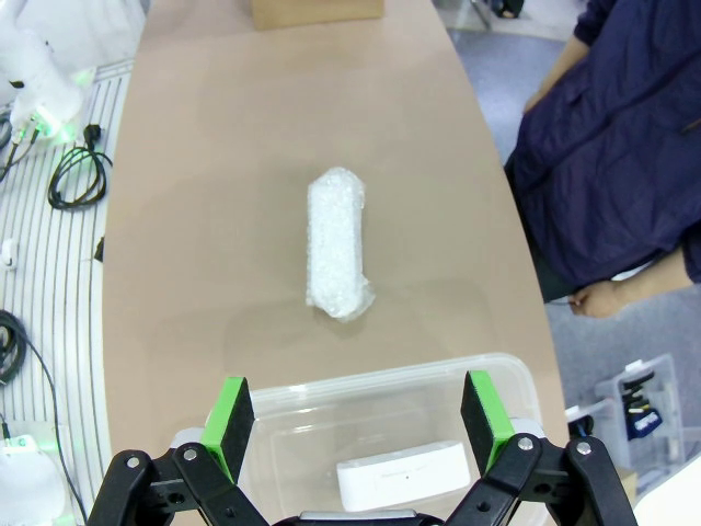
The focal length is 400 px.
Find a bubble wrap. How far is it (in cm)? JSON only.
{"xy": [340, 289], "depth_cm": 41.1}
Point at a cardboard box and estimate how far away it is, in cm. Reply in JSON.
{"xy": [274, 15], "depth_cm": 60.7}
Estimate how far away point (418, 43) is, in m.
0.636
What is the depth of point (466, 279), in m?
0.506
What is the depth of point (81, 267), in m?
0.625
